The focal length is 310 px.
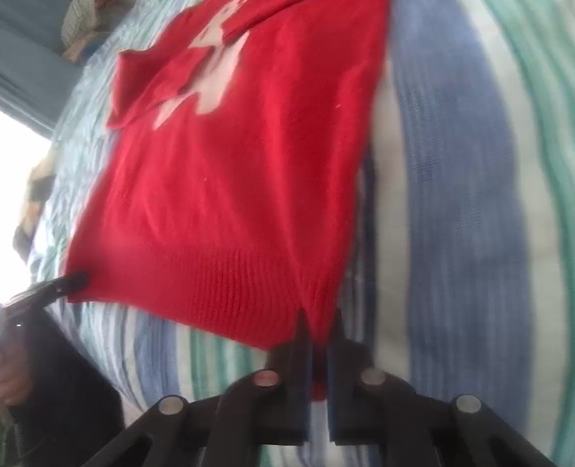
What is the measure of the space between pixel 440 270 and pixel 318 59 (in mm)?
144

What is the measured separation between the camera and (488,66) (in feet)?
0.35

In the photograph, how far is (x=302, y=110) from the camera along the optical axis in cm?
16.0

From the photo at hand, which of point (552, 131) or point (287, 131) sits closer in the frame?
point (552, 131)

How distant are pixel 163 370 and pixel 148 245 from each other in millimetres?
93

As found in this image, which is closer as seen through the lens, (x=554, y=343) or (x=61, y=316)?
(x=554, y=343)

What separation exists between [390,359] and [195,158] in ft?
0.59

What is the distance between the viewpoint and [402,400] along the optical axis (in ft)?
0.21

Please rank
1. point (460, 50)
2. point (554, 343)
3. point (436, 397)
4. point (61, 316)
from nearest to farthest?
point (554, 343) < point (436, 397) < point (460, 50) < point (61, 316)

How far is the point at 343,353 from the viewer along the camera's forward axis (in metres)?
0.09

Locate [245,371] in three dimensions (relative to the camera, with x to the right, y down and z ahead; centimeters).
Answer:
(-2.4, 7.5, 15.4)

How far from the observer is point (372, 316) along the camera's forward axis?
4.77 inches

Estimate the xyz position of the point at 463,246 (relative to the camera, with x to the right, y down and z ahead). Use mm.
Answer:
(67, 5, 103)

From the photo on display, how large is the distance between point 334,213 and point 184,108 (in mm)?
194

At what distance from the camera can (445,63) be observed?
0.399ft

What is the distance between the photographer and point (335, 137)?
147 millimetres

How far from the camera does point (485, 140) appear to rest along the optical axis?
0.10 meters

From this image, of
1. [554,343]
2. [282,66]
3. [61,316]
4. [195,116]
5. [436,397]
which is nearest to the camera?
[554,343]

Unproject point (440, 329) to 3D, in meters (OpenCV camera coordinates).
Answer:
(0.058, 0.037, 0.102)

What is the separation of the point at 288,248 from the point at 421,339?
0.07 metres

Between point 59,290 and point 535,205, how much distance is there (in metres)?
0.39

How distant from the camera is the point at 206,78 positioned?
24.8cm

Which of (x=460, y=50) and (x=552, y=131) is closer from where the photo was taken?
(x=552, y=131)
